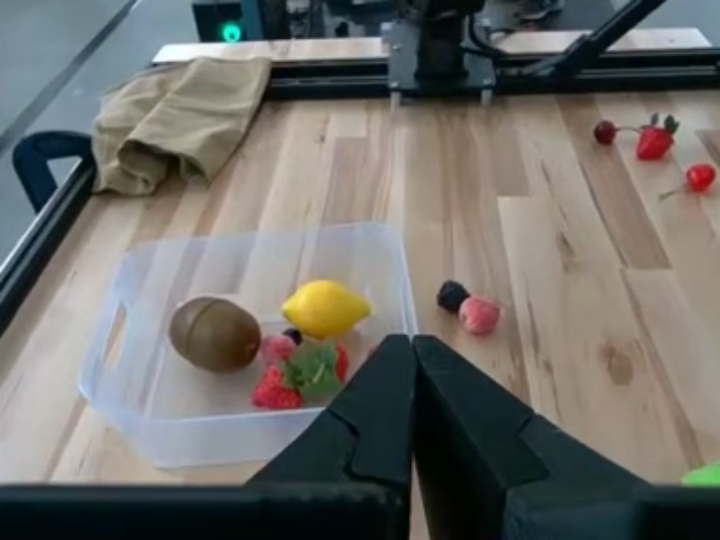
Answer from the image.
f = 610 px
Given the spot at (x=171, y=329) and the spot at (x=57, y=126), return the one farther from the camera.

the spot at (x=57, y=126)

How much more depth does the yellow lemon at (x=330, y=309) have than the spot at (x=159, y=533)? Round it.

39 cm

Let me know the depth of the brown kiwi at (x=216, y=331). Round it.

42 cm

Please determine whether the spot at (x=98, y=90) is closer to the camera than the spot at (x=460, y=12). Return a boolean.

false

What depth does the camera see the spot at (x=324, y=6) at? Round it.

247 cm

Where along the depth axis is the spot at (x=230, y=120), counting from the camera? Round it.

70 cm

